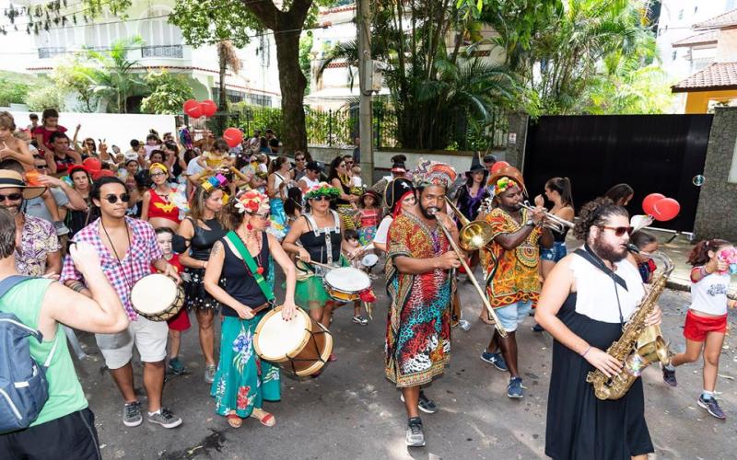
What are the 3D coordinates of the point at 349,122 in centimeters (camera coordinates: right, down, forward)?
(-63, -360, 1630)

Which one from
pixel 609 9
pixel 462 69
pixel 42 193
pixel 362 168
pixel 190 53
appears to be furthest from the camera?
pixel 190 53

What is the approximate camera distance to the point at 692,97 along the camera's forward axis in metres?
19.5

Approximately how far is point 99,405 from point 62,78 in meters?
29.1

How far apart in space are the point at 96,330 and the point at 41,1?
3971cm

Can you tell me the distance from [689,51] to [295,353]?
35287 mm

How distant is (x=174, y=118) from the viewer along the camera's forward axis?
77.8ft

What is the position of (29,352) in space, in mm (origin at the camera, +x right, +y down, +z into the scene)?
(-1324, 480, 1897)

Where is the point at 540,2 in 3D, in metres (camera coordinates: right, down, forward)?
(3.13, -4.15, 8.85)

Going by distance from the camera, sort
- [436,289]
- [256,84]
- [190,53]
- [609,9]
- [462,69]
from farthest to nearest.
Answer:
[256,84]
[190,53]
[609,9]
[462,69]
[436,289]

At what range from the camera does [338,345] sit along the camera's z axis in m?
5.43

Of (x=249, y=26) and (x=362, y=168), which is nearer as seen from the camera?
(x=362, y=168)

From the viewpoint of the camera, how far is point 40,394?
1.91 metres

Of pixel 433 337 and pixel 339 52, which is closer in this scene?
pixel 433 337

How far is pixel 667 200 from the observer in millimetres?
5277

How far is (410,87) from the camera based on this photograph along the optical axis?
45.9 ft

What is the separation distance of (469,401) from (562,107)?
1674cm

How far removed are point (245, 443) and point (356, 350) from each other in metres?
1.82

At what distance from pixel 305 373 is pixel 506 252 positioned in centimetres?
208

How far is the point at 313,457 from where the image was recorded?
11.7 ft

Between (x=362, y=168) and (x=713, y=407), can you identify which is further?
(x=362, y=168)

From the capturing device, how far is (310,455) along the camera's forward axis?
3.59 m

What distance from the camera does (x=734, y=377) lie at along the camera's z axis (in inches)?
187
